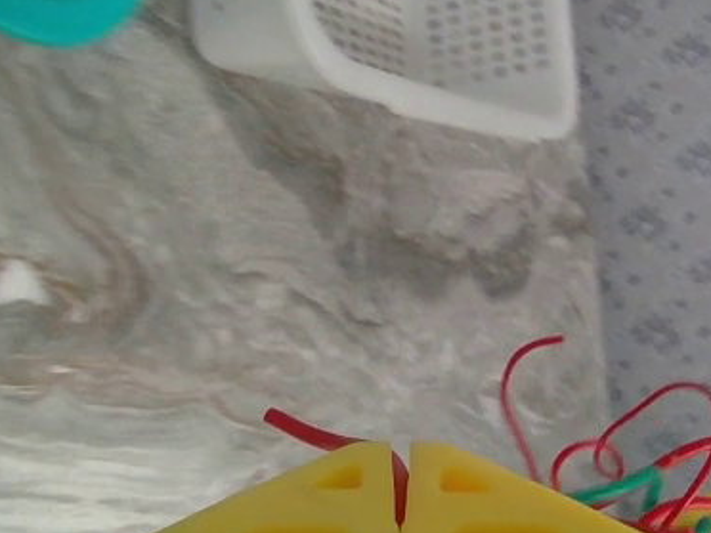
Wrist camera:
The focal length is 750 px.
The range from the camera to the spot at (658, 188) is 76.8 cm.
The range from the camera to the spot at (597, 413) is 70.4 cm.
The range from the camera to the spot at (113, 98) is 32.8 cm.
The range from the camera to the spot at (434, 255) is 51.4 cm.
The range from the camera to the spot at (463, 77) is 49.0 cm.
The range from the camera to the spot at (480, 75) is 48.4 cm.
